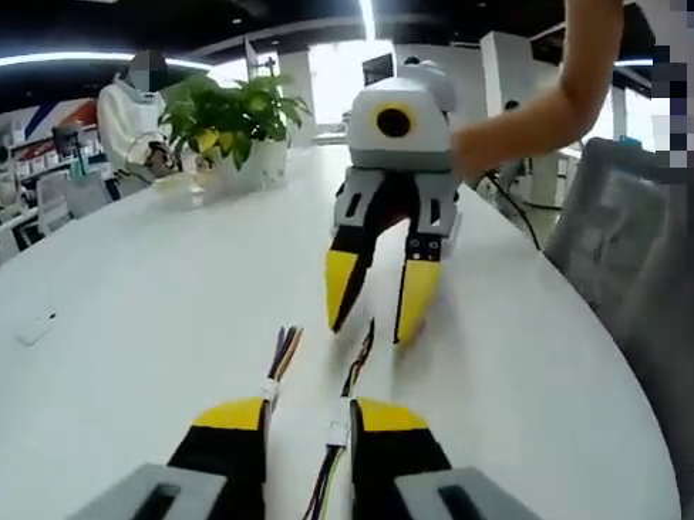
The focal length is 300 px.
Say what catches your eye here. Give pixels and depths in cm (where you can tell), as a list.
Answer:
- white table (118, 334): 22.1 cm
- grey chair (616, 220)
- potted plant (229, 121): 60.8 cm
- white JST connector (339, 434): 14.9 cm

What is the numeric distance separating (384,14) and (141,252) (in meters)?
4.882

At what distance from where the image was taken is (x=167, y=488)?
0.043m

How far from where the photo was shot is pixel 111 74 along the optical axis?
3.219m

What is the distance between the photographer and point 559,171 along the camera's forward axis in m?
3.288

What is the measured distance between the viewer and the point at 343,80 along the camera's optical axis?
4.597 meters

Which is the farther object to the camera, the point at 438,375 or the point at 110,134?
the point at 110,134

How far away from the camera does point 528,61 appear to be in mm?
3424

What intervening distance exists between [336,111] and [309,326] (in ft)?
17.381

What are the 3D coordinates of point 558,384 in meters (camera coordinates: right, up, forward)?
(0.150, -0.085, 0.158)

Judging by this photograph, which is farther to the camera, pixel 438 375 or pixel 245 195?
pixel 245 195

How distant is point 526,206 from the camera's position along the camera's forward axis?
3.239 metres

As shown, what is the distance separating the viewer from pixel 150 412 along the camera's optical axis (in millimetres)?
150

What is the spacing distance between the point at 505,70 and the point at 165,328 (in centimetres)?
530.4

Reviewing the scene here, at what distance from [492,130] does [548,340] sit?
226mm

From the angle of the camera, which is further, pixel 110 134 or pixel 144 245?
pixel 110 134

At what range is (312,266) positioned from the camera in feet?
1.103

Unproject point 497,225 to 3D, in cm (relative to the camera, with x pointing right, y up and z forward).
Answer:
(23.9, 5.4, 43.2)
